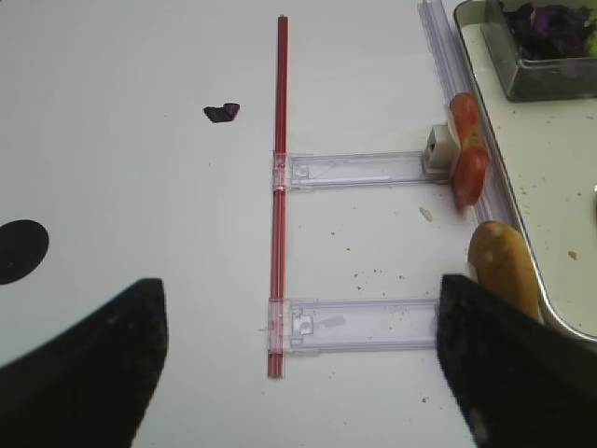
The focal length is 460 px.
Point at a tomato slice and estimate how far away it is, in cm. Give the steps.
Position in the image: (467, 177)
Opposite edges: (462, 206), (475, 144)
Size in pixels = √((475 - 462)² + (206 - 144)²) = 63 px
Physical size ≈ 4.9 cm
Distance from the camera = focal length · physical size / size in pixels = 460 · 4.9 / 63 = 35.8 cm
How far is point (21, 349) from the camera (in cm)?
33.9
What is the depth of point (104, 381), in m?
0.078
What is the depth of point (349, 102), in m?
0.453
